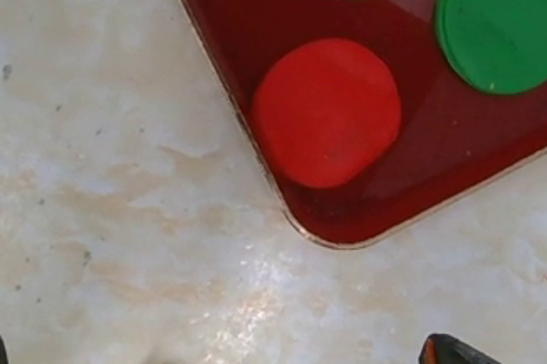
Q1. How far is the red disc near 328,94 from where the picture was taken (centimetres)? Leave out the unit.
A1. 30.7

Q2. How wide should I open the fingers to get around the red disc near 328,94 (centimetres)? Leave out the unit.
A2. 6.5

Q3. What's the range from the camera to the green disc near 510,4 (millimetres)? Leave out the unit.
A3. 311

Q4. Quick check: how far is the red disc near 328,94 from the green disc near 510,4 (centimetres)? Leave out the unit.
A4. 9.0

